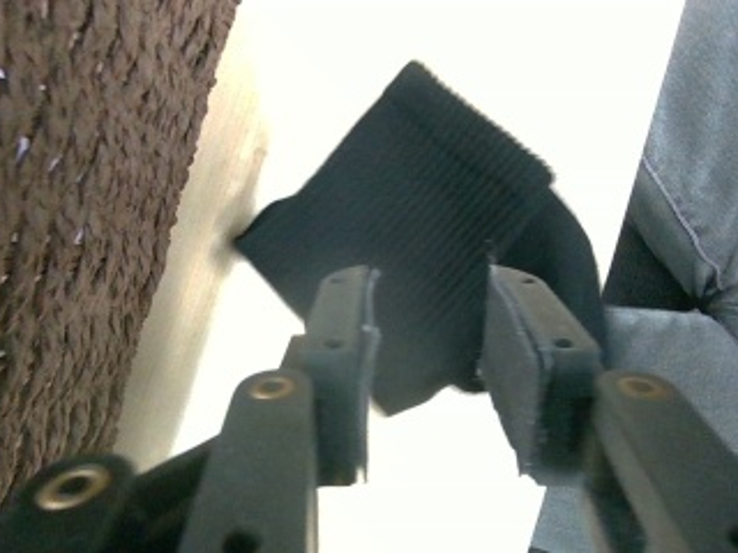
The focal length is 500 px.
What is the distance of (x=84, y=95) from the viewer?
10.2cm

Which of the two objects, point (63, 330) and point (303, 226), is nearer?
point (63, 330)

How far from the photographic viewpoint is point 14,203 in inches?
3.52

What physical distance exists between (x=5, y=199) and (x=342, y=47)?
139 mm

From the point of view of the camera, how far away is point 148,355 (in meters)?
0.185

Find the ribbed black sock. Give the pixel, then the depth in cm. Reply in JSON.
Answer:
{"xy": [434, 217], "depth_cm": 18.6}

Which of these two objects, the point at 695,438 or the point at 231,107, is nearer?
the point at 695,438

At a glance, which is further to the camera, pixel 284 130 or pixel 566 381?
pixel 284 130

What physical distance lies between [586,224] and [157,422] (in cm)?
18.7

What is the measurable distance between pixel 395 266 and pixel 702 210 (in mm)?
268

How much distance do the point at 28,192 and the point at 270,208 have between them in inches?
3.96

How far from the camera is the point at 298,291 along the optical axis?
187 mm

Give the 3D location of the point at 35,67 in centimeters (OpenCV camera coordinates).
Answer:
(-5.6, -3.5, 8.5)

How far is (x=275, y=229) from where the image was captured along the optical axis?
0.187 meters

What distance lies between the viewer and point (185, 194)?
7.26 inches

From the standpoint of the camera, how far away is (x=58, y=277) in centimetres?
11.2

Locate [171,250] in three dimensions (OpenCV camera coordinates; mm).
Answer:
(-72, -10, 185)

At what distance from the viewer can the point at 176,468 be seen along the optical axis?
0.064 metres
